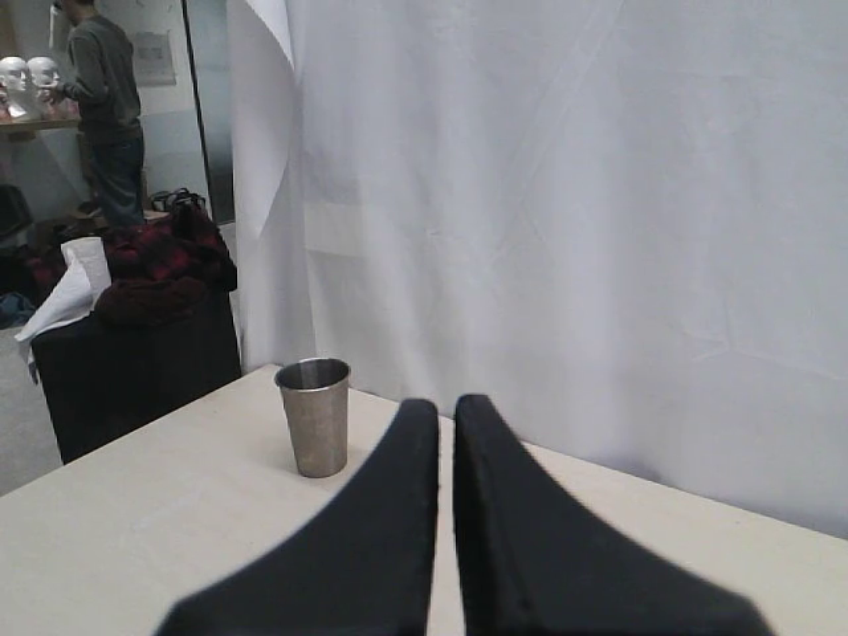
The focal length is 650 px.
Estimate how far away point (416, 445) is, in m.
0.095
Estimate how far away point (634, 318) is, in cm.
72.1
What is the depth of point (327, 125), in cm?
92.1
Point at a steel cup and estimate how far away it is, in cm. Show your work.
Position in the image: (314, 415)
Edge pixels: (312, 358), (312, 477)
Size in the image = 477 - 358 = 119 px
Physical size ≈ 15.0 cm
Distance from the camera = focal length * physical size / size in the image = 650 * 15.0 / 119 = 81.9 cm
